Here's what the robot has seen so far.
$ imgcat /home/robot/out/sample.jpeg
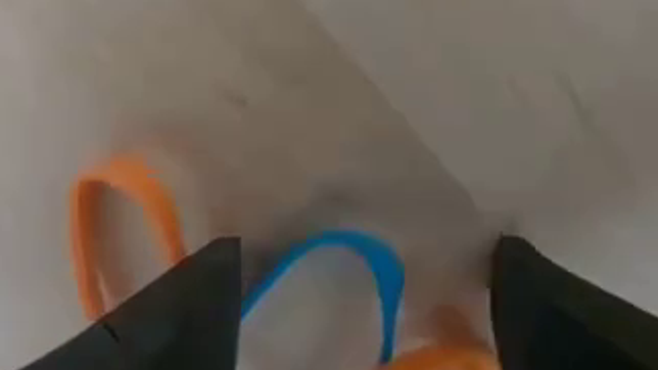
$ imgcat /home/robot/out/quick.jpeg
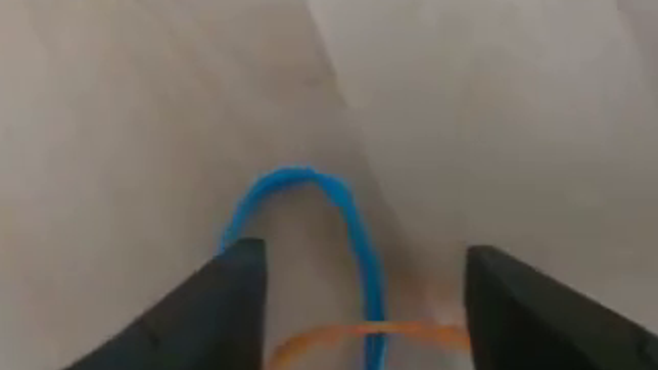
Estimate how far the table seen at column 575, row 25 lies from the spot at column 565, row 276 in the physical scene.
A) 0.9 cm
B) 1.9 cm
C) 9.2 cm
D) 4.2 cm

D

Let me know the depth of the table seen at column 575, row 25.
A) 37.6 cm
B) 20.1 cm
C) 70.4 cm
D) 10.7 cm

D

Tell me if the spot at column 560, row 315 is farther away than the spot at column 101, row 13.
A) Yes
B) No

B

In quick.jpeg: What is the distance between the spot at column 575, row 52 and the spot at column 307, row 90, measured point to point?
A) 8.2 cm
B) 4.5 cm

B

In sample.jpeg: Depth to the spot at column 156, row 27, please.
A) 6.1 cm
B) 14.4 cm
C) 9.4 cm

C

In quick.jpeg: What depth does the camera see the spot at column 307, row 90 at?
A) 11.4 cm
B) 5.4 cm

A

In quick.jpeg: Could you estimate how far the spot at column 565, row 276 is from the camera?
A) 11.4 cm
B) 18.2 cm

A

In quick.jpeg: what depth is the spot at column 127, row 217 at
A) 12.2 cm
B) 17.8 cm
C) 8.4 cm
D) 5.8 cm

A

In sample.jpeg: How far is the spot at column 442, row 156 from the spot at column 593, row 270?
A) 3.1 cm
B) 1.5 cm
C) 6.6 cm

A

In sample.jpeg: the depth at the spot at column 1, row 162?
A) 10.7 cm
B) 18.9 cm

A

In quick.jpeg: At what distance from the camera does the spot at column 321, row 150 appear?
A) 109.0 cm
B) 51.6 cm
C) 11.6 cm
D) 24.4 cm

C

